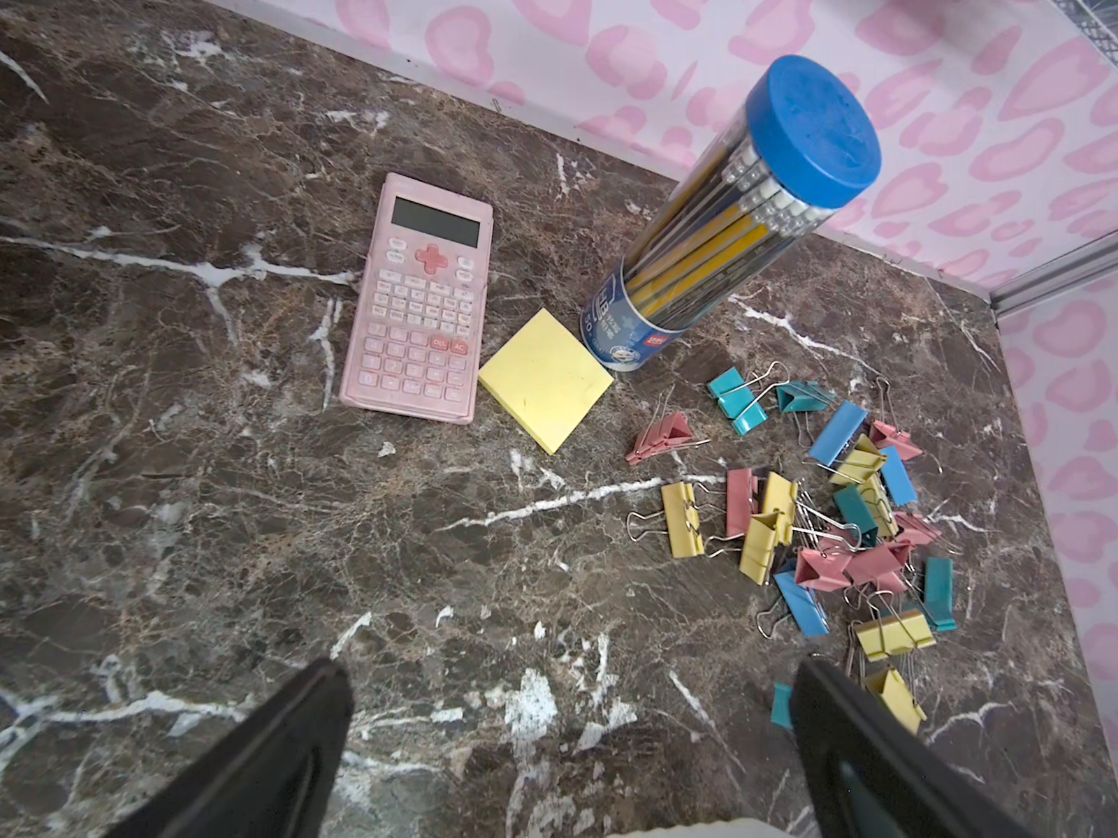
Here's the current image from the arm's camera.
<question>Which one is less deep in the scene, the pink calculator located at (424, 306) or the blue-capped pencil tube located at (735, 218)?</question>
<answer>It looks like the blue-capped pencil tube is nearer.</answer>
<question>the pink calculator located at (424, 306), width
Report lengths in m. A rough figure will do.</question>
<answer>0.08 m, roughly.</answer>
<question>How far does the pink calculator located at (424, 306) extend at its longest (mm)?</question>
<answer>I'd put the pink calculator located at (424, 306) at 162 mm.</answer>
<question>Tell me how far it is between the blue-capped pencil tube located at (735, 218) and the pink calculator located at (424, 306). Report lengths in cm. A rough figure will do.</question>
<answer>Somewhere around 20 cm.</answer>
